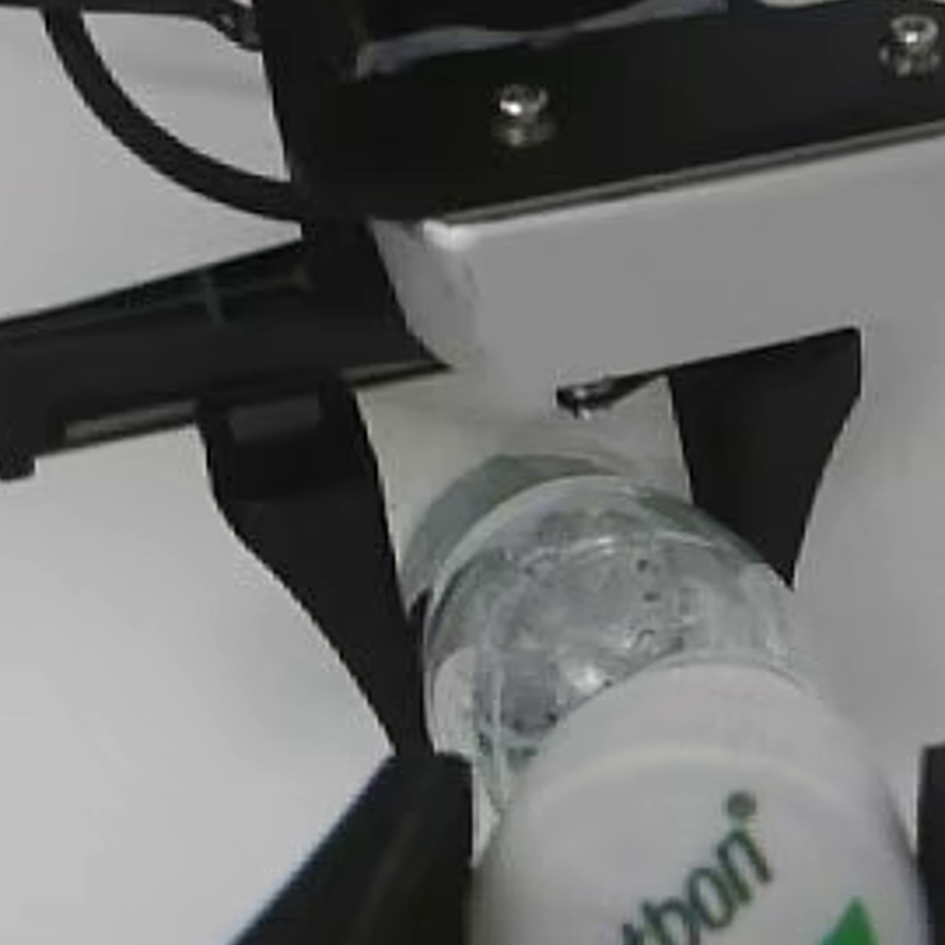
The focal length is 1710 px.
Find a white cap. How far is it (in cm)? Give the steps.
Location: (698, 922)
Endpoints: (474, 925), (925, 925)
Size in pixels = 925 − 474 = 451 px
True size ≈ 2.9 cm
Distance = focal length × true size / size in pixels = 1710 × 2.9 / 451 = 11.0 cm
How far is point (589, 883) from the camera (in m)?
0.11
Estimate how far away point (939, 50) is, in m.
0.19
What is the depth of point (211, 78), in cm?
33.3
